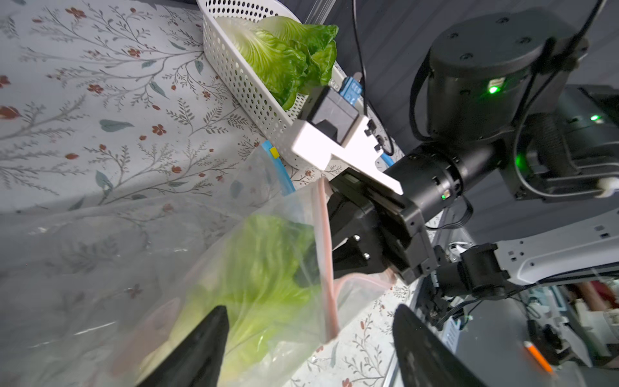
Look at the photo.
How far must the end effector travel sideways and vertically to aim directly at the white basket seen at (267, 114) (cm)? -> left 6.7 centimetres, up 3.6 centimetres
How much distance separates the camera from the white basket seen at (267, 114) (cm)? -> 35.1 centimetres
